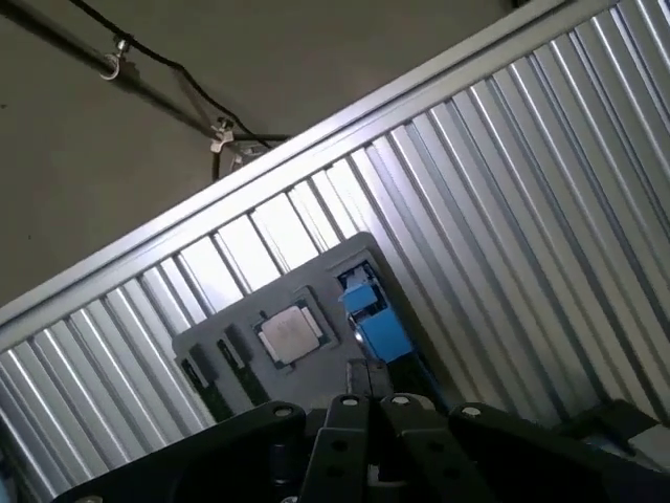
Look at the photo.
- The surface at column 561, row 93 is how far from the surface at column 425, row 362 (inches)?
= 10.5
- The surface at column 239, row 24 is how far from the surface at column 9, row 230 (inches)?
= 34.3
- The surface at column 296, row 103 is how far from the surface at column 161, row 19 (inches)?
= 16.6
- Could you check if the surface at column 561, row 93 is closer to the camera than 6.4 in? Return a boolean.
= False
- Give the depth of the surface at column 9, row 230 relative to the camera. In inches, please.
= 46.2
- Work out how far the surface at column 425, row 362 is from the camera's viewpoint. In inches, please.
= 14.7
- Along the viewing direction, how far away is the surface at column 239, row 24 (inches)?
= 43.2
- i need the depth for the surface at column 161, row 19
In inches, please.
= 43.0
